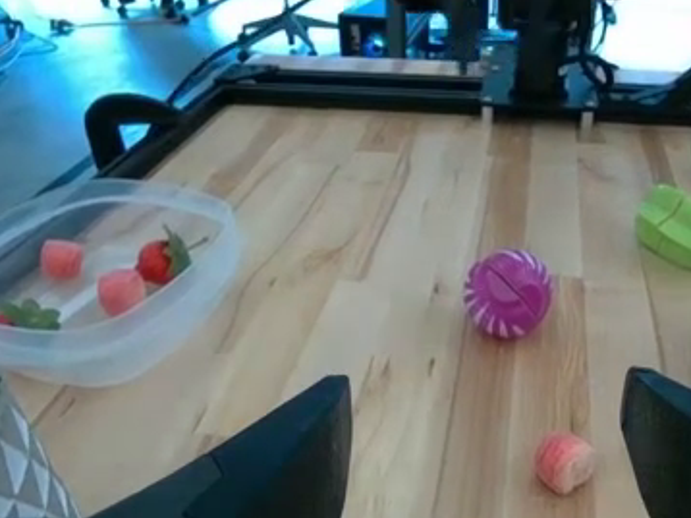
Would moving the tupperware a bit to the left, as the camera sees it, bring it sideways closer to the pink striped ball? no
If the red toy strawberry at (165, 258) started tipping sideways toward the pink striped ball, which side of the red toy strawberry at (165, 258), left or right as the camera sees it, would need a brace? right
Suppose I mirror this picture across its vertical axis. Would the tupperware then appear on the left or right? right
Suppose the red toy strawberry at (165, 258) gets flicked horizontally so it crosses the whole picture before leaving. Does it go right or left? right
